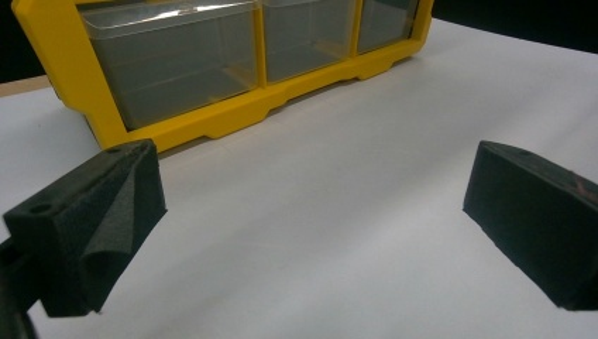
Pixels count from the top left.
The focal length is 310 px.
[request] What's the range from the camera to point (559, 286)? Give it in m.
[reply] I'd estimate 0.064 m.
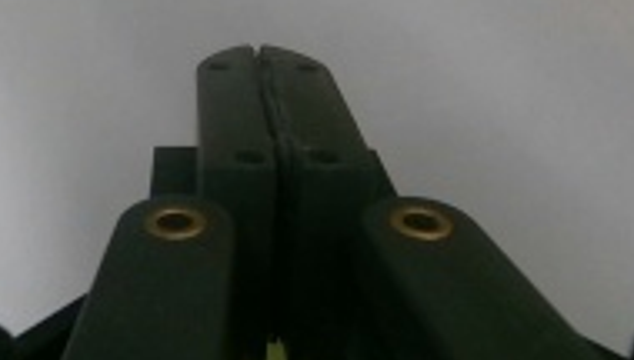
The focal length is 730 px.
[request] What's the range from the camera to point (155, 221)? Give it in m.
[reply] I'd estimate 0.071 m.
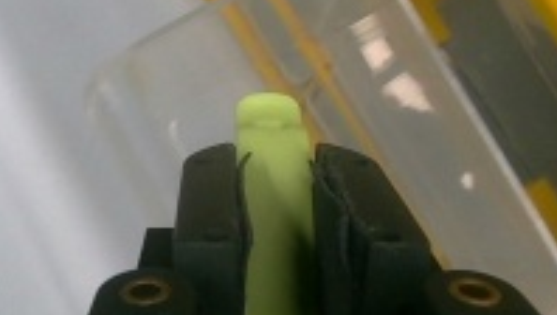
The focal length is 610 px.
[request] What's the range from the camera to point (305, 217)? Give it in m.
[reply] I'd estimate 0.098 m.
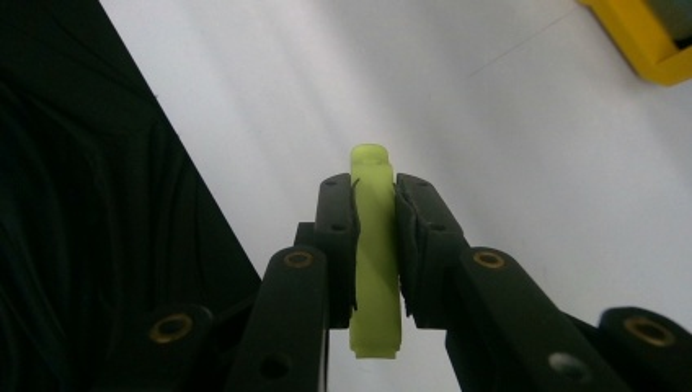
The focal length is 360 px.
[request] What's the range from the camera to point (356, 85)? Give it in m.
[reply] I'd estimate 0.269 m.
